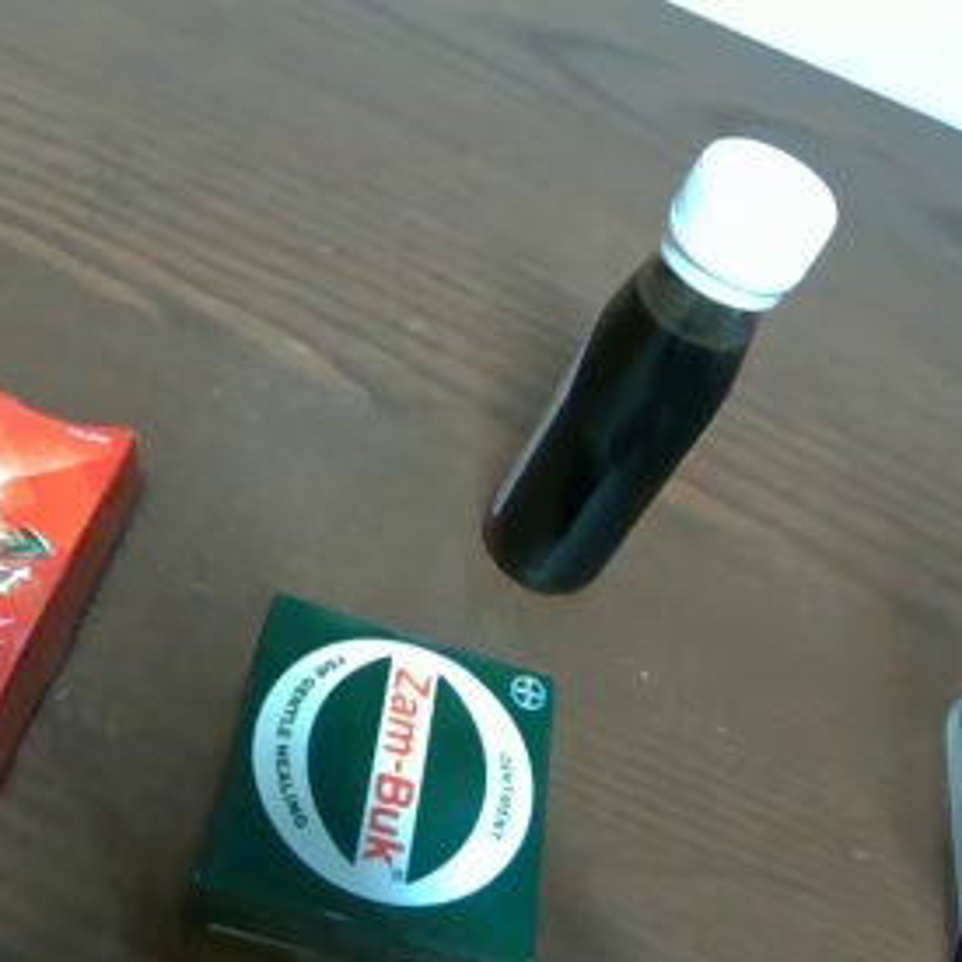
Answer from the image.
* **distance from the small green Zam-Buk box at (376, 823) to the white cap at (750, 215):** 14cm
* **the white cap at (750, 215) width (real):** 3cm
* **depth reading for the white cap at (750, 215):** 22cm
